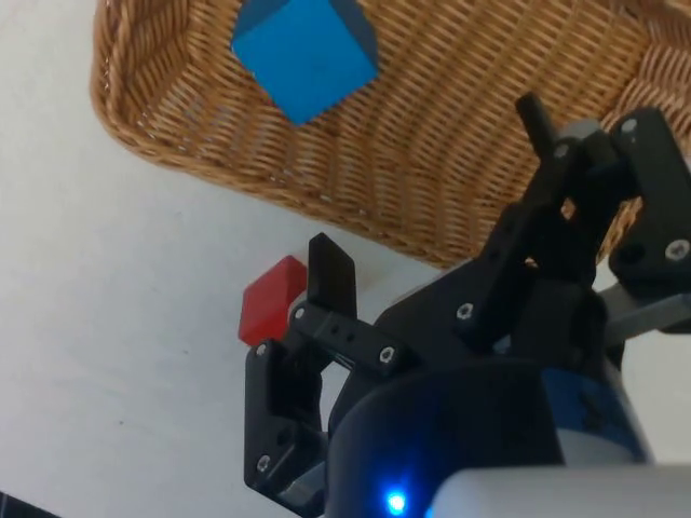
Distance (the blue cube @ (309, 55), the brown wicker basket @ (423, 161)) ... 4.9 in
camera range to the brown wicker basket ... 15.8 in
